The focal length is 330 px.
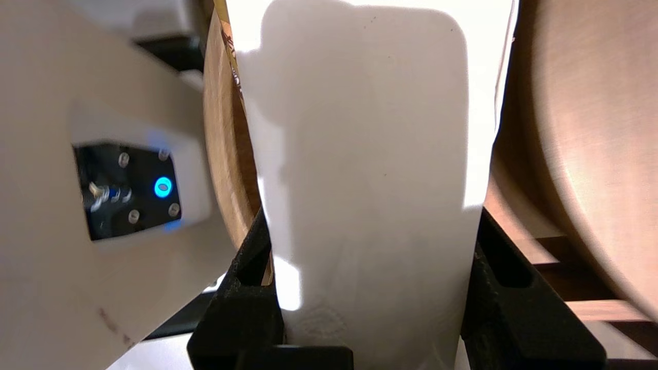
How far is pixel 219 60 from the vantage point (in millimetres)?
206

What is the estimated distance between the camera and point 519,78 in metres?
0.179

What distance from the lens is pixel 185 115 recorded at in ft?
0.778

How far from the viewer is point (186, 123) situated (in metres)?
0.238

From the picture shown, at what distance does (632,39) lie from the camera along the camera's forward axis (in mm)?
160
